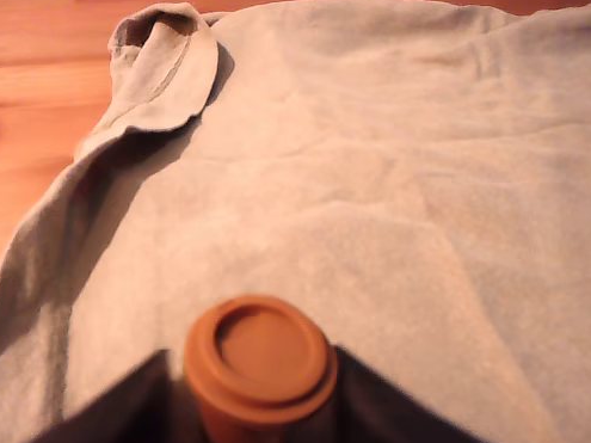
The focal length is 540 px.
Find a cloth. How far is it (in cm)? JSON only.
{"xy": [382, 165], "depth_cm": 20.5}
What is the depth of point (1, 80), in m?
0.265
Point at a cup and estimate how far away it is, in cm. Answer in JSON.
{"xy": [260, 364], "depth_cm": 10.2}
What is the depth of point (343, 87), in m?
0.252
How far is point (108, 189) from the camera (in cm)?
18.6
